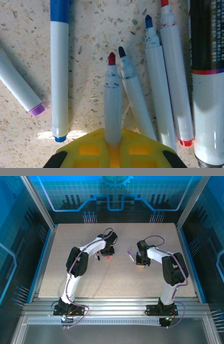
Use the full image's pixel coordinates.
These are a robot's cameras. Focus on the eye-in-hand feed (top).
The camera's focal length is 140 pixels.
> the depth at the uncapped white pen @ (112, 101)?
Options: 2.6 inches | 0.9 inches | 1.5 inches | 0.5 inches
2.6 inches
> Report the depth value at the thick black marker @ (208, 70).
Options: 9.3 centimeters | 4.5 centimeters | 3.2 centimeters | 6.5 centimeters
6.5 centimeters
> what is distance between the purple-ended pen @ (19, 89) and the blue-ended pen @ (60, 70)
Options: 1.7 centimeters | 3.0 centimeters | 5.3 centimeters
3.0 centimeters
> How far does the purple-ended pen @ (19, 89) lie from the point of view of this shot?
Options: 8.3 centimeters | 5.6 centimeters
8.3 centimeters
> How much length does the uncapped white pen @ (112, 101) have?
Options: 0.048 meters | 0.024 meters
0.048 meters
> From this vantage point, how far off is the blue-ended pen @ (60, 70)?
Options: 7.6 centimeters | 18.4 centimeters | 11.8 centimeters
7.6 centimeters
